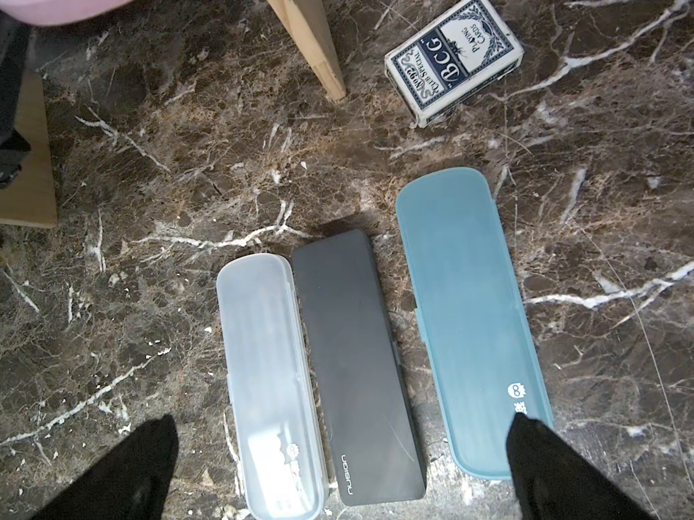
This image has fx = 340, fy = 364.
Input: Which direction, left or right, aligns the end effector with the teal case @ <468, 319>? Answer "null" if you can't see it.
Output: right
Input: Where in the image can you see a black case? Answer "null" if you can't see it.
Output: <356, 367>
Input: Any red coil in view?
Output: nope
